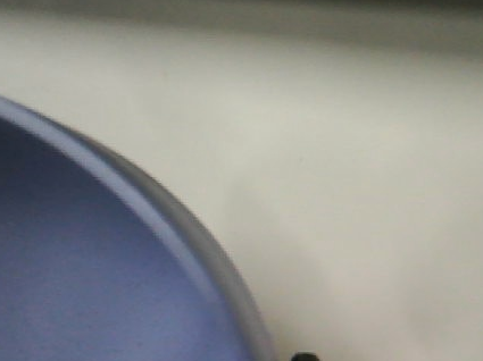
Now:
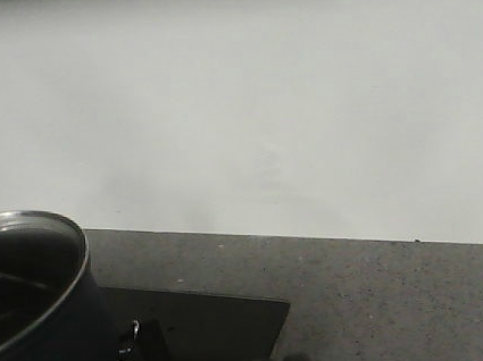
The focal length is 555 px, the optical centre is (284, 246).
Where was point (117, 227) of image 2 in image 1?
out of view
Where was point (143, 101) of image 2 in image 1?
[362, 227]
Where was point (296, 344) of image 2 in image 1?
out of view
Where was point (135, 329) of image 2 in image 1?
out of view
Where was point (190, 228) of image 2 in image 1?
out of view
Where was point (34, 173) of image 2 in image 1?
hidden
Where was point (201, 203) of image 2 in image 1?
out of view
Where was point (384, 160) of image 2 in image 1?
out of view
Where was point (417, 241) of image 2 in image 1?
out of view
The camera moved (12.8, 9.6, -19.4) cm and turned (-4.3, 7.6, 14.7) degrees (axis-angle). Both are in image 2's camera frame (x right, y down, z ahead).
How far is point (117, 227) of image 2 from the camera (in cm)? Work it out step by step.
In image 1: out of view, so can't triangulate
Depth ≈ 63.9 cm
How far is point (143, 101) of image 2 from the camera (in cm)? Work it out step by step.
In image 1: (362, 227)
Lens distortion: small
With the camera's turn undone = (362, 227) rotated by (4.3, -7.6, -14.7) degrees = (276, 176)
Parallax in x = 276 − 143 = 133 px
Pixels from centre = 276 − 284 = -8 px
Depth = (focal length × move right − pixels from centre × move ahead) ÷ parallax = (555 × 12.8 − (-8) × (-19.4)) ÷ 133 = (7104 − 155.2) ÷ 133 = 6948.8 ÷ 133 = 52.2 cm
